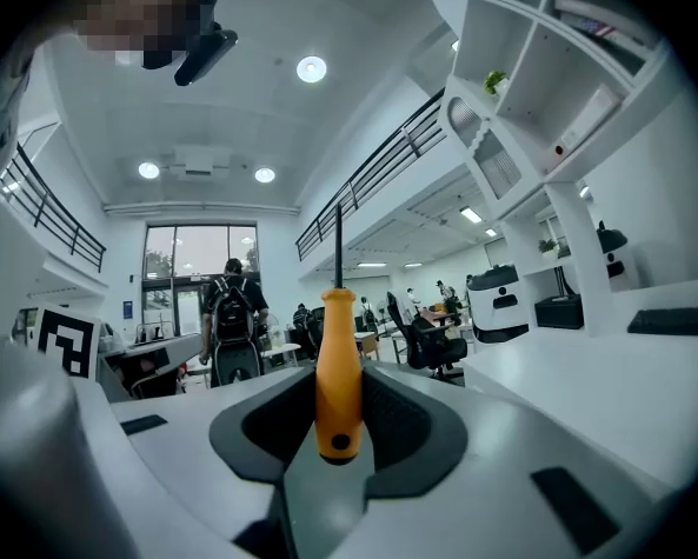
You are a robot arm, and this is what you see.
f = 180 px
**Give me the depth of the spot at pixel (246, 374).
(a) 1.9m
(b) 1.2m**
(b)

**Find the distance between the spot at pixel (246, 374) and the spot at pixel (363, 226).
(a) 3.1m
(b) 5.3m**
(a)

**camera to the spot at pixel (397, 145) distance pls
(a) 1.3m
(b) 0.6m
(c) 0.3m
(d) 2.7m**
(d)

